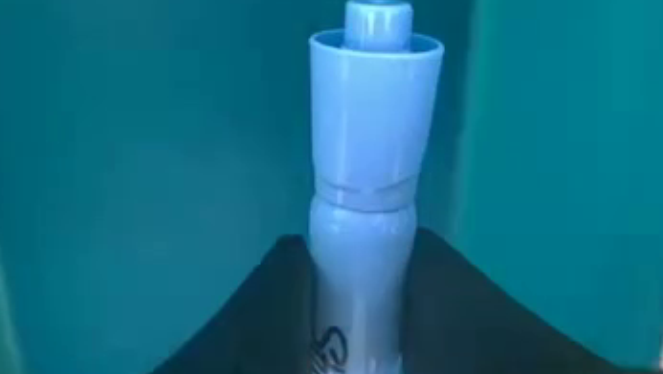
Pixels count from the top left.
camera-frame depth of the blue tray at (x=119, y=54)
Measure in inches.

The depth is 4.8 inches.

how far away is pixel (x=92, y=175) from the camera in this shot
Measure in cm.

I'd estimate 13.2 centimeters.

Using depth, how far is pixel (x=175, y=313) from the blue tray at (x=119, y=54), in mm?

Straight line: 64 millimeters.

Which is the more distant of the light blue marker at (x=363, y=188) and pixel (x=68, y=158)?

It would be pixel (x=68, y=158).

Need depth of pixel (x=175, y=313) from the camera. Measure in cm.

The camera is 14.9 centimeters from pixel (x=175, y=313).

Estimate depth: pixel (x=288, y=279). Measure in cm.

The camera is 8.5 centimeters from pixel (x=288, y=279).

